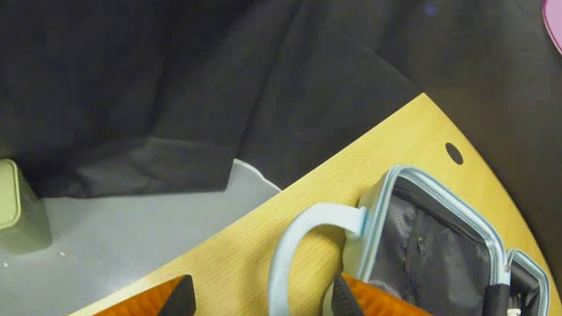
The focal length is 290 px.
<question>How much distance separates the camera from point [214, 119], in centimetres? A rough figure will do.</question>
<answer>roughly 73 centimeters</answer>
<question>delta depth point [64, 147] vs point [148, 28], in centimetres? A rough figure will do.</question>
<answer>roughly 11 centimeters</answer>
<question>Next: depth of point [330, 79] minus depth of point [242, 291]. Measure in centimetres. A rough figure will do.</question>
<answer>roughly 51 centimeters</answer>
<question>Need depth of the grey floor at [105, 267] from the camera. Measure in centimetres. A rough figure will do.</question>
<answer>roughly 67 centimeters</answer>
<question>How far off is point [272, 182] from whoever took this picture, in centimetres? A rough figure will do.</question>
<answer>roughly 111 centimeters</answer>
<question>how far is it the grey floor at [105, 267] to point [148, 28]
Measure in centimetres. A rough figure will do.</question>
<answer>roughly 76 centimeters</answer>
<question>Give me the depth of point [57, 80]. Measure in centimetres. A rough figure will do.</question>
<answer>roughly 37 centimeters</answer>
